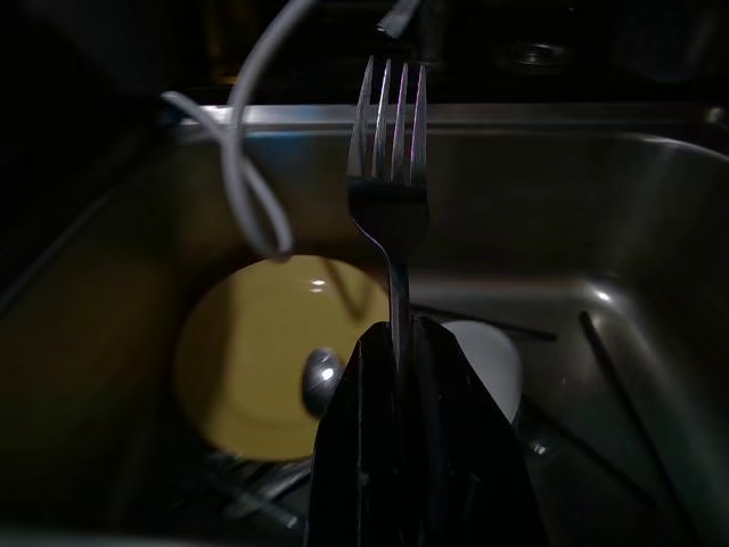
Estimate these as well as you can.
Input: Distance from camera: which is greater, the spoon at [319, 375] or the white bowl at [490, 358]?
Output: the spoon
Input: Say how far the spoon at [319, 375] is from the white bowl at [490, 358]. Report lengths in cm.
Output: 15.1cm
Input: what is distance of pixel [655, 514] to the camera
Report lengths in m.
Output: 0.332m
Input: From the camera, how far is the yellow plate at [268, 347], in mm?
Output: 433mm
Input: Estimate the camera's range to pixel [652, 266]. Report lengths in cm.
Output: 42.6cm
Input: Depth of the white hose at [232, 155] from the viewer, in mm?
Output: 308mm
